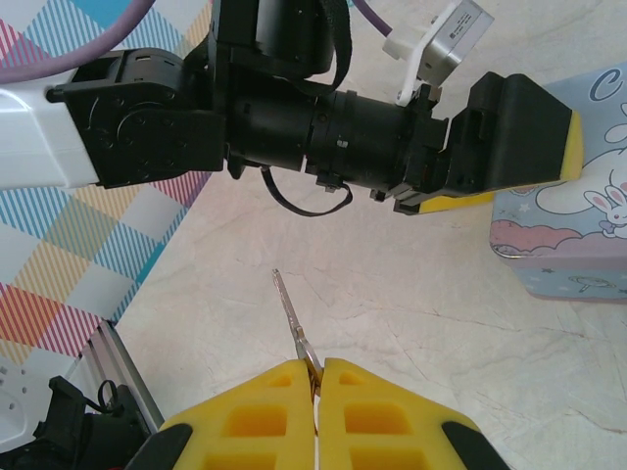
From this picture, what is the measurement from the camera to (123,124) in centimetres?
19.3

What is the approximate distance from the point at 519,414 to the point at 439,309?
91 mm

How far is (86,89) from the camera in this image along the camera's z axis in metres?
0.182

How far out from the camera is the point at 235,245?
550 millimetres

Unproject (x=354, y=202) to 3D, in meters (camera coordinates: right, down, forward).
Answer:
(0.051, -0.039, 0.435)

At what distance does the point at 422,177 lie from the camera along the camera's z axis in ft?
0.684

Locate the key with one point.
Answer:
[292, 318]

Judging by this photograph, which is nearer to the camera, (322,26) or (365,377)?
(365,377)

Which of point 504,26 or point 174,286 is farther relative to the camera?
point 174,286

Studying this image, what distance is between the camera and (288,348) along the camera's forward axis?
0.391 m

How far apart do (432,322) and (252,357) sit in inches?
8.10

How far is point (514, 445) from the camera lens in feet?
0.773

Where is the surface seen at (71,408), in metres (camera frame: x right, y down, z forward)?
(-0.257, 0.186, 0.412)

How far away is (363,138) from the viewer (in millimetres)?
224

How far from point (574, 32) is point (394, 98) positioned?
0.189 metres

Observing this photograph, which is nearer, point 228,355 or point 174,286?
point 228,355

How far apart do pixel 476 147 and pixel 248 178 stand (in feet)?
1.538

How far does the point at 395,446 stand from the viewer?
5.8 cm
